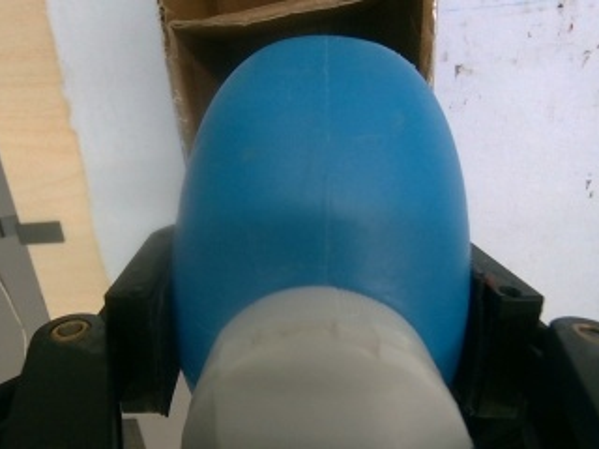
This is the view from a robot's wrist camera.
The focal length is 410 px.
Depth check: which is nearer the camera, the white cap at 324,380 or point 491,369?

the white cap at 324,380

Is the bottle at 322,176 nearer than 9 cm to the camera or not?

yep

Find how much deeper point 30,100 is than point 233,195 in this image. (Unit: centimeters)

around 25.0 cm

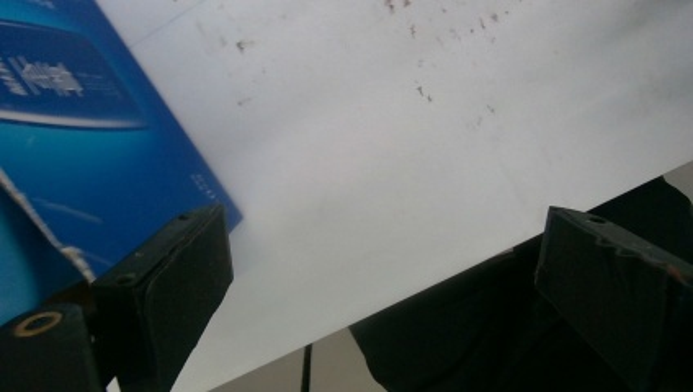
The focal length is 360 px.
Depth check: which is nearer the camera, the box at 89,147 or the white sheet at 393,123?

the box

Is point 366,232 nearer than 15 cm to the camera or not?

nope

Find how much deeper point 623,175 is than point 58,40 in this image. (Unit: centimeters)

around 10.8 cm

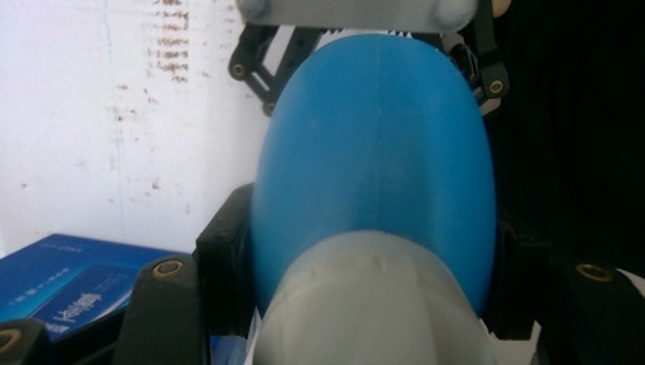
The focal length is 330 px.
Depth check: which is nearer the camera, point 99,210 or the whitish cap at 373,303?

the whitish cap at 373,303

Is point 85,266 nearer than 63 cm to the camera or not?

yep

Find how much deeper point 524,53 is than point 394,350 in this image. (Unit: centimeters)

around 29.3 cm

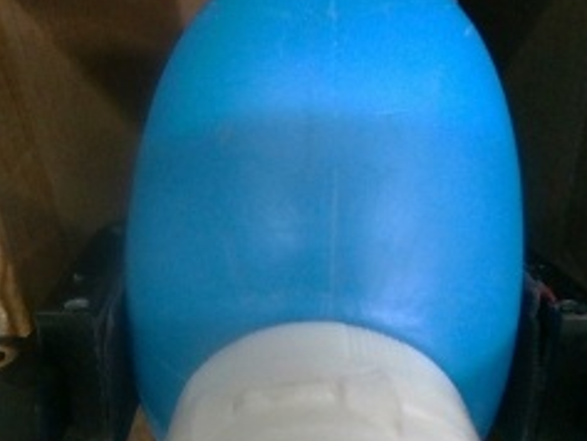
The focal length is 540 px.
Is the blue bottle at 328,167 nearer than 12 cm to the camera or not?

yep

